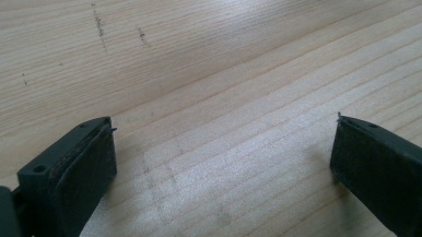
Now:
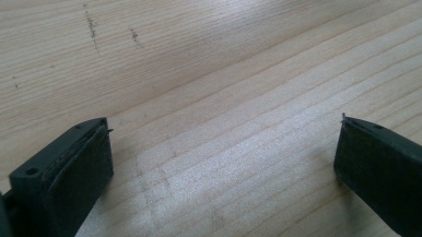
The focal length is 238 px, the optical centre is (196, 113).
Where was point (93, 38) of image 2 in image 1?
[101, 37]
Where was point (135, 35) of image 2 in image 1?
[142, 34]
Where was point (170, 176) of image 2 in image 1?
[176, 173]
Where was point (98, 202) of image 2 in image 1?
[106, 198]
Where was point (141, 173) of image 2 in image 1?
[148, 169]
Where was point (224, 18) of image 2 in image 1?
[230, 18]
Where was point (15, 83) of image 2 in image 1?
[25, 80]
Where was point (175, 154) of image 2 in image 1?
[182, 152]
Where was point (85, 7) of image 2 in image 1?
[93, 6]
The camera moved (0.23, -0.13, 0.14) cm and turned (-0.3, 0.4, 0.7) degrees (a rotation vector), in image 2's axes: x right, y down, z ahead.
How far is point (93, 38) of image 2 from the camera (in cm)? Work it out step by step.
Match in image 1: (101, 37)
Lens distortion: small
With the camera's turn undone = (101, 37) rotated by (0.3, -0.4, -0.7) degrees = (98, 37)
Disparity in x = 98 - 93 = 5 px, too small to triangulate
Depth by eye: about 13.2 cm
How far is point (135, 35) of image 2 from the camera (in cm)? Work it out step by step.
Match in image 1: (142, 34)
Lens distortion: small
With the camera's turn undone = (142, 34) rotated by (0.3, -0.4, -0.7) degrees = (139, 33)
Disparity in x = 139 - 135 = 4 px, too small to triangulate
Depth by eye: about 13.3 cm
